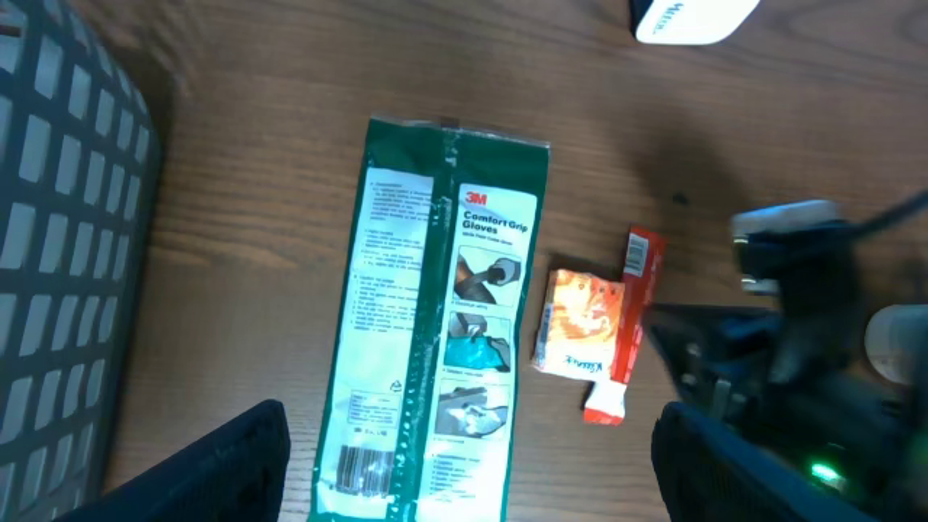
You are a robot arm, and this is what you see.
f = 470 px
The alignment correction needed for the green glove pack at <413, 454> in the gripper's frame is 1.4 in left and 7.4 in down.
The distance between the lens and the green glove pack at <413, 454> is 12.7 in.
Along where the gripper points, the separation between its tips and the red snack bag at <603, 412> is 7.8 in.
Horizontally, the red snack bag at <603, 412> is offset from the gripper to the right.
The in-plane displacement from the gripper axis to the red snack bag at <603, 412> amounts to 4.1 in right and 7.3 in down.
